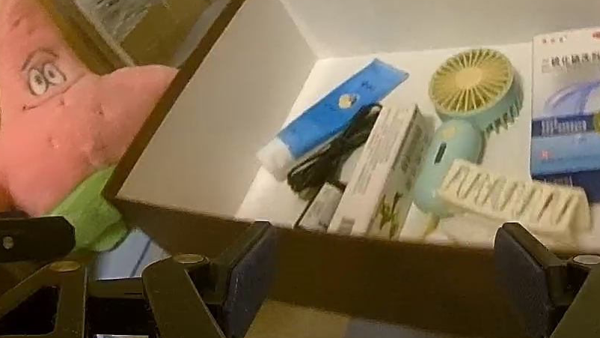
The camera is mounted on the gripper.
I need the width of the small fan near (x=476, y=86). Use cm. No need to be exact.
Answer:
Around 6 centimeters.
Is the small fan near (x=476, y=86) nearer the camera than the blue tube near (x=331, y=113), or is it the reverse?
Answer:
The small fan.
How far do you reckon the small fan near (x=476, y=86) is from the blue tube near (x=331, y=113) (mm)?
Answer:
Around 133 millimeters.
